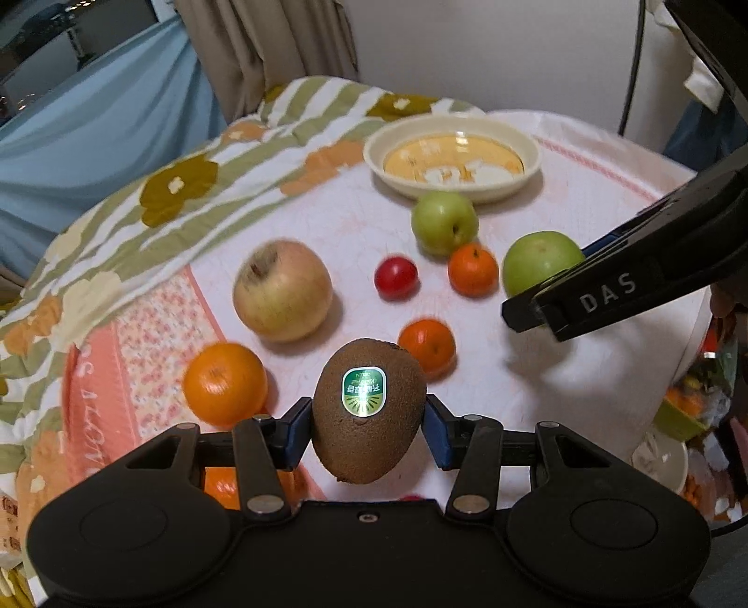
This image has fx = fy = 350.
Q1. Would shoving the orange seen at <224, 385> leftward bring it closer to the middle of the picture?
A1. no

Q2. In a horizontally flipped, selfie-style version of this photo, is the orange seen at <224, 385> on the left or right?
A2. right

Q3. Reading the image line by line, starting at the top like a page of text, which of the brown kiwi or the red fruit seen at <396, 277> comes earlier?
A3. the red fruit

